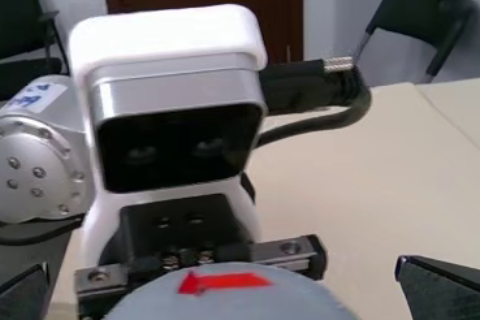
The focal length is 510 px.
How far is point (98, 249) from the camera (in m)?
0.17
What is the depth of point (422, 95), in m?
0.60
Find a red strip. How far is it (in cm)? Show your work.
Location: (195, 284)
Edge pixels: (181, 283), (271, 283)
Size in the image = 271 − 181 = 90 px
Actual size ≈ 1.6 cm
Depth = focal length × actual size / size in the image = 510 × 1.6 / 90 = 9.1 cm
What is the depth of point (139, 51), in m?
0.11
